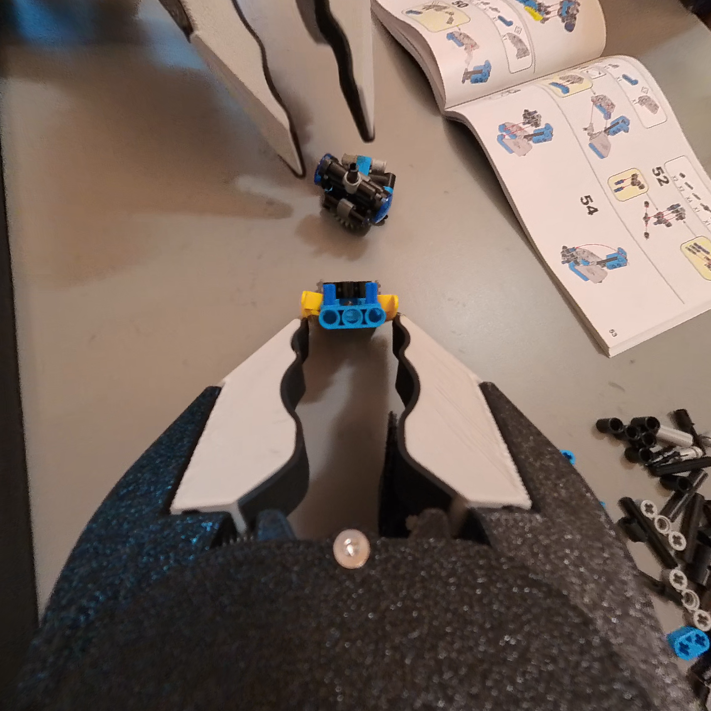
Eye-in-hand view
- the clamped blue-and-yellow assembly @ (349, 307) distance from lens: 11.6 cm
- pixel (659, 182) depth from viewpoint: 19.0 cm
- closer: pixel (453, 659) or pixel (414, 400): pixel (453, 659)
